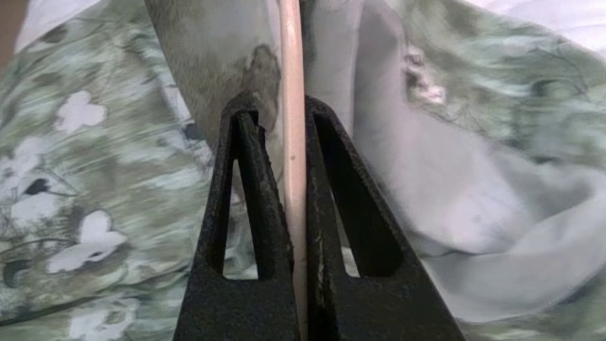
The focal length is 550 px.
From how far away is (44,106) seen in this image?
415 millimetres

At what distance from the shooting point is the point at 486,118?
1.004 ft

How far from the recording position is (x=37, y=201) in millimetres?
361

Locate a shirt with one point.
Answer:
[456, 179]

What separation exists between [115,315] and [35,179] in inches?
5.08

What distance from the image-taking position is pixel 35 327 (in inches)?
12.39

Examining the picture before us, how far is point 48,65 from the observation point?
0.440 meters

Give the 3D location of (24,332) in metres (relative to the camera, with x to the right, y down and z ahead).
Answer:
(-0.166, 0.097, 0.314)

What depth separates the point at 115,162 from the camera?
14.44 inches

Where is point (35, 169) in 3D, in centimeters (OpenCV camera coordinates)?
(-19.6, 0.0, 37.9)

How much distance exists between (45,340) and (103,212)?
8.4 centimetres

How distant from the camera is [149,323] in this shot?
30.2 cm

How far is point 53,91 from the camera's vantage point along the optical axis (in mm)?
420

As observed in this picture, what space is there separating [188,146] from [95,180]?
68mm
